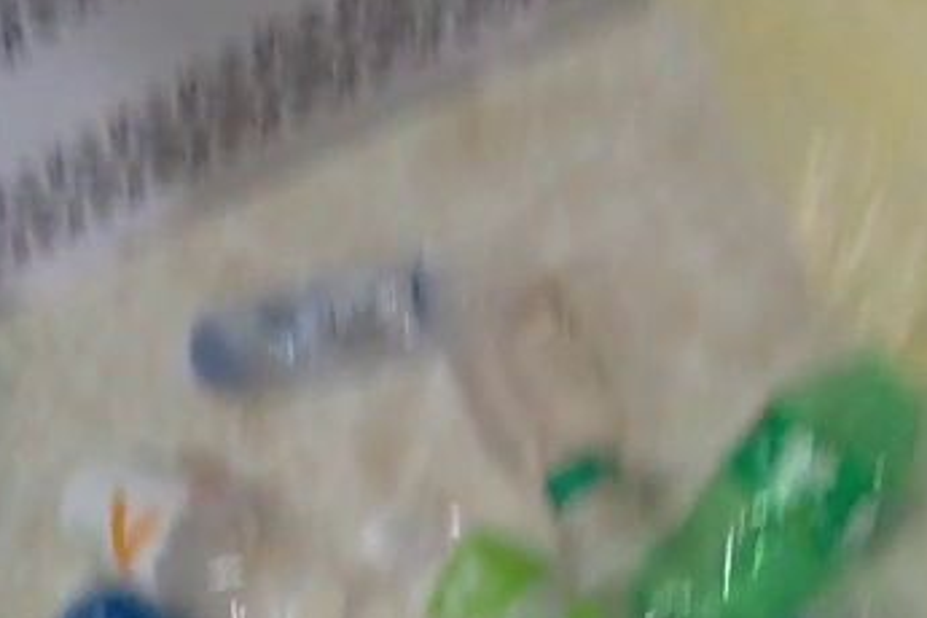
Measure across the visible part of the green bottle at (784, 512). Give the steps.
Actual size ≈ 5.6 cm
Edge pixels: (723, 463), (847, 563)
Size in the image = √((847 - 723)² + (563 - 463)²) = 159 px
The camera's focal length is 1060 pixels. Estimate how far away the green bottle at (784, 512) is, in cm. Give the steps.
Distance from the camera = focal length · actual size / size in the image = 1060 · 5.6 / 159 = 37.3 cm
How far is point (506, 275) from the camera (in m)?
0.561
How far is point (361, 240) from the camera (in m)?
0.631
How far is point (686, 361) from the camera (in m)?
0.486
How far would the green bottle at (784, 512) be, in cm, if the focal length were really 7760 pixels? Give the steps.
Distance from the camera = focal length · actual size / size in the image = 7760 · 5.6 / 159 = 273.3 cm
